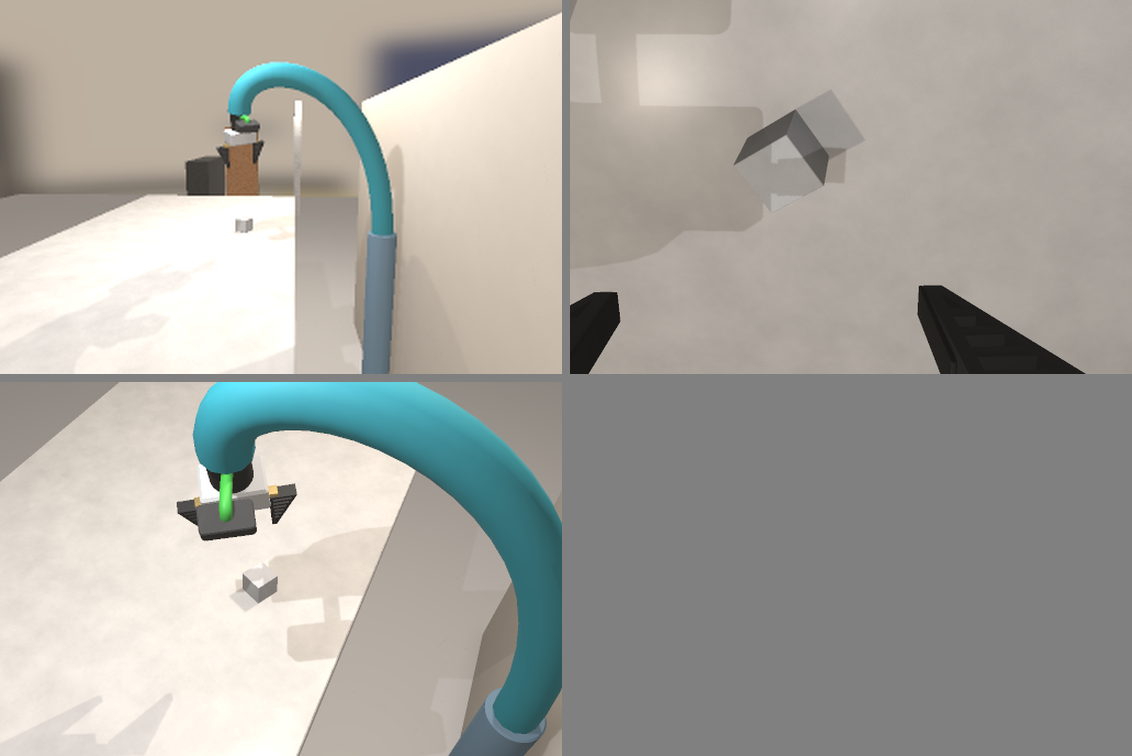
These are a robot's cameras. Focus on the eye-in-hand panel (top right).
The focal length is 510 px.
**How far should I advance the hand so its fingertips are level with the block seen at column 782, row 161 in centimeters?**
The gripper's remaining advance to be level with the block seen at column 782, row 161 is 19.7 cm.

